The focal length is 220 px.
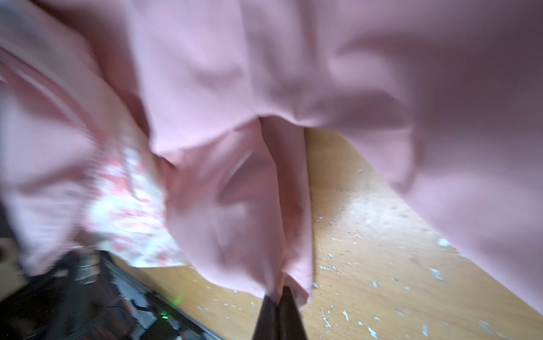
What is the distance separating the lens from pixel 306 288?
0.204 m

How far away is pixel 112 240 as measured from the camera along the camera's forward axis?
0.245m

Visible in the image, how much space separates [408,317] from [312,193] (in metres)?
0.116

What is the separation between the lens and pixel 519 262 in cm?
10.5

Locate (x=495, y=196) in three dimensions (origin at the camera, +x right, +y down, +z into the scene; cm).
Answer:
(10.7, 1.2, 10.0)

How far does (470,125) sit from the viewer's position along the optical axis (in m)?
0.099

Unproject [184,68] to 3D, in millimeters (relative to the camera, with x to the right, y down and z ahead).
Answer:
(-45, -49, 114)

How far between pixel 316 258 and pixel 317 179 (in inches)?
2.91

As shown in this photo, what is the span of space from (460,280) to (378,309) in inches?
2.69

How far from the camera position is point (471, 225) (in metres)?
0.110

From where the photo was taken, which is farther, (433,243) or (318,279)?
(318,279)

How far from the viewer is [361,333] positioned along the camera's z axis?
19.4 cm

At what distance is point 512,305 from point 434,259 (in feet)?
0.145

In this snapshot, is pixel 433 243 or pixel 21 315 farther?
pixel 21 315

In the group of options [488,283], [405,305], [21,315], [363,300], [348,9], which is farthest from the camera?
[21,315]

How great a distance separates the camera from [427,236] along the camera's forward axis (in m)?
0.130

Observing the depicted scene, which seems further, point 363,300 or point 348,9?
point 363,300

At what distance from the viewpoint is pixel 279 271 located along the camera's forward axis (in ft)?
0.304

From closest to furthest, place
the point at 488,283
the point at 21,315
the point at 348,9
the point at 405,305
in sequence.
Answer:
1. the point at 348,9
2. the point at 488,283
3. the point at 405,305
4. the point at 21,315

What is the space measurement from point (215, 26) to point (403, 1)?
3.25 inches

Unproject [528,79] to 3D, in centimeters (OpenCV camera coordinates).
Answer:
(10.4, -3.4, 8.6)

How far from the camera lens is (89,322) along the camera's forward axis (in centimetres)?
24.3

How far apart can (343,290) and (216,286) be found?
0.681 ft
